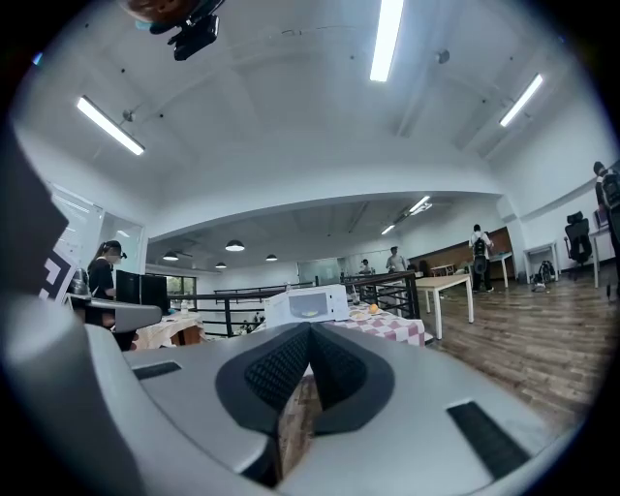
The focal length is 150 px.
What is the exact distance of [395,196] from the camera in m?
2.02

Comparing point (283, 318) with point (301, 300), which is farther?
point (301, 300)

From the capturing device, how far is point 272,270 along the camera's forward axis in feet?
16.96

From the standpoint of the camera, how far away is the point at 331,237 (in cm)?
529.5

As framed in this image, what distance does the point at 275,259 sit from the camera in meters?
5.14

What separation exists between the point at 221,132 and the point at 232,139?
0.686ft

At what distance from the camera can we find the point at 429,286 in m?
1.61

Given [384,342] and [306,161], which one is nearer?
[384,342]

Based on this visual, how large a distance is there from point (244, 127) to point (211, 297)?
2.56 meters

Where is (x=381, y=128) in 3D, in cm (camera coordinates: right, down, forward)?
(126.0, -208.6, 200.6)

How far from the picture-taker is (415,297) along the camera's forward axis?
1.65m

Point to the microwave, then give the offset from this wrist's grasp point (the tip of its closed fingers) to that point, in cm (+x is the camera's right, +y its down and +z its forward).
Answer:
[308,305], offset (-0.2, 42.1, 101.8)

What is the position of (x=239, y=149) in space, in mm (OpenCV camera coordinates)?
(-1188, -1652, 2083)

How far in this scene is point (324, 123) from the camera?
1929 millimetres

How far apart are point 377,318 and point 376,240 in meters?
4.81

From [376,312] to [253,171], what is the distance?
245.1cm

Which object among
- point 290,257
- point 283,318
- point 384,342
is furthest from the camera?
point 290,257

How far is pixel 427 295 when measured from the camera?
8.817ft
